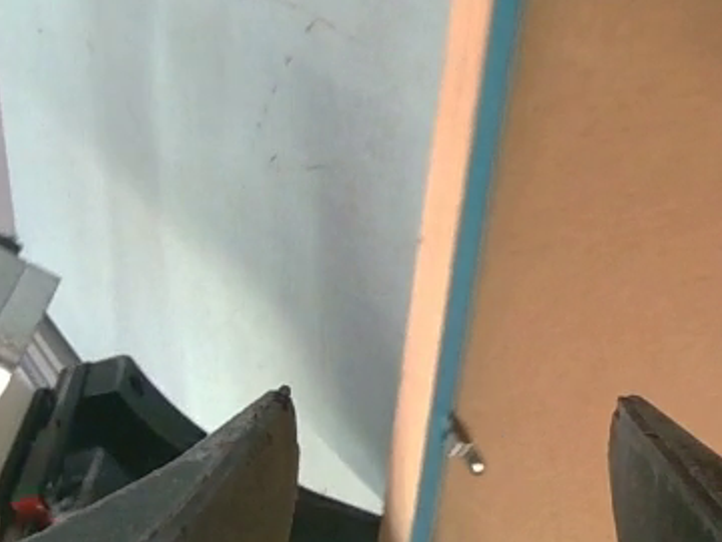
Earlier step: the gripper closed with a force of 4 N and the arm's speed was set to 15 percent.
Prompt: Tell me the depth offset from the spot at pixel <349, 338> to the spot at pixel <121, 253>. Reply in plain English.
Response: I'd say 18.3 cm.

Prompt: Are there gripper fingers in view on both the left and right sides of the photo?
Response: Yes, a dark gripper finger shows on each side.

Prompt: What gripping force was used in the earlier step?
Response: 4 N

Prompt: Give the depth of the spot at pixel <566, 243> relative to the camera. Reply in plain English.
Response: Looks like 20.9 cm.

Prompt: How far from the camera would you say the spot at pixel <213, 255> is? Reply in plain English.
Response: The camera is 39.8 cm from the spot at pixel <213, 255>.

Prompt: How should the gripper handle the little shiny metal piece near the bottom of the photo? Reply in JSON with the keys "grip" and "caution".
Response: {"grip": "close the fingers slowly and hold it gently", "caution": "check whether it is fixed in place before pulling"}

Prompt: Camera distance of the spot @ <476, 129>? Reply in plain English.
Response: It's about 22.2 cm away.

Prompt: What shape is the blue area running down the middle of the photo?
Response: A long, narrow strip

